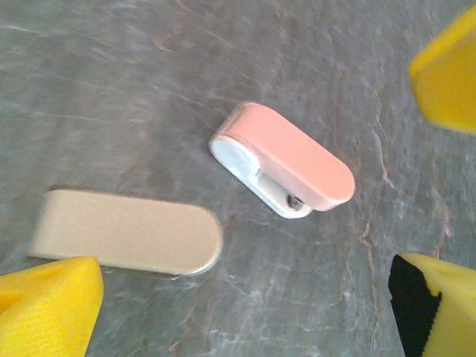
### I'd like the real length of the pink stapler at column 285, row 161, please. (in cm) No need to be exact. Just the number.
6

